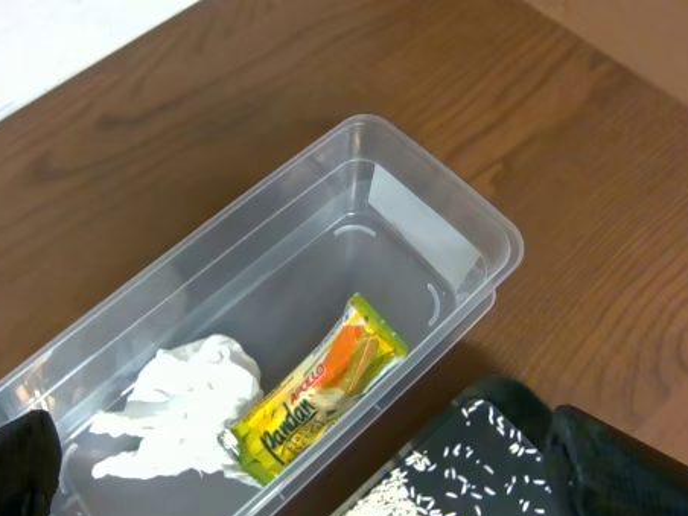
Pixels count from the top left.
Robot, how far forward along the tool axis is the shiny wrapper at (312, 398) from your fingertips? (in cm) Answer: 18.6 cm
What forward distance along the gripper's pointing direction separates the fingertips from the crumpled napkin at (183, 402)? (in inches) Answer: 7.1 in
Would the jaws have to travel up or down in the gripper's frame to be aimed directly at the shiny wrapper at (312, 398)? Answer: Down
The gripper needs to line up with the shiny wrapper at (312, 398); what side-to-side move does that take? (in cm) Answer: Right 1.2 cm
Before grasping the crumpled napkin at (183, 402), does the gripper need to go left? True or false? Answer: True
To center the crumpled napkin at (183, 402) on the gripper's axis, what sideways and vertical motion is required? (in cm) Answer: Left 7.1 cm; down 13.6 cm
